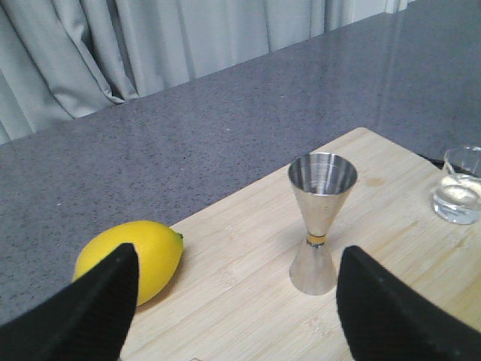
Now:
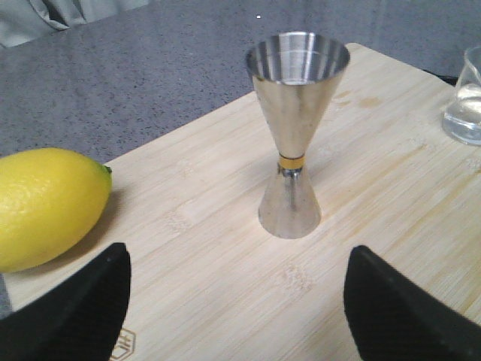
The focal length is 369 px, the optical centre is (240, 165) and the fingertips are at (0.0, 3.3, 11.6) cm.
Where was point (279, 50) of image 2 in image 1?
[309, 162]
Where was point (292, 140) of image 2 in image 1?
[318, 225]
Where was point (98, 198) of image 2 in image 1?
[175, 258]
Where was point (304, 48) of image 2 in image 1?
[327, 162]
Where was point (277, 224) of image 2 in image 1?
[305, 283]
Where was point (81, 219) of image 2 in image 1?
[164, 275]
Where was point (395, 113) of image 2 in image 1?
[395, 192]
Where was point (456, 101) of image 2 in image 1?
[441, 187]
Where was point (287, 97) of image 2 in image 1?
[316, 201]
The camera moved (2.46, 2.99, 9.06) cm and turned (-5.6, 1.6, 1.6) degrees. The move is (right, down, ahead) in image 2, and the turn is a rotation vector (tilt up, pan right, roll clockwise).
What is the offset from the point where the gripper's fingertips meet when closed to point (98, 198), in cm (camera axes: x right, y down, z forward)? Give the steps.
Same point in image 1: (175, 258)
Lens distortion: small
Without the rotation = (175, 258) rotated by (5.6, -1.6, -1.6) degrees = (168, 223)
Parallax in x = 168 - 98 = 70 px
Pixels from centre = 168 - 240 = -72 px
Depth = (focal length · move right - pixels from centre · move ahead) / parallax = (369 · 2.46 - (-72) · 9.06) / 70 = (907.74 - (-652.32)) / 70 = 1560.06 / 70 = 22.3 cm
Right of the camera = (x - centre x) · depth / focal length = (98 - 240) · 22.3 / 369 = -8.6 cm
Down from the camera = (y - centre y) · depth / focal length = (198 - 165) · 22.3 / 369 = 2.0 cm
From the fingertips = (right, down, depth) - fingertips = (-8.6, 2.0, 22.3) - (0.0, 3.3, 11.6) = (-8.6, -1.3, 10.7) cm
Is that point where the fingertips would close? no
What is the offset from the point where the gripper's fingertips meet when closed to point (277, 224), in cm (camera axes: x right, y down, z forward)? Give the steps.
Same point in image 1: (305, 283)
Lens distortion: small, but the shift is too small to rely on once the turn is undone
Depth by eye ≈ 23.2 cm
Right of the camera = (x - centre x) · depth / focal length = (277 - 240) · 23.2 / 369 = 2.3 cm
Down from the camera = (y - centre y) · depth / focal length = (224 - 165) · 23.2 / 369 = 3.7 cm
From the fingertips = (right, down, depth) - fingertips = (2.3, 3.7, 23.2) - (0.0, 3.3, 11.6) = (2.3, 0.4, 11.6) cm
Is that point where the fingertips would close? no
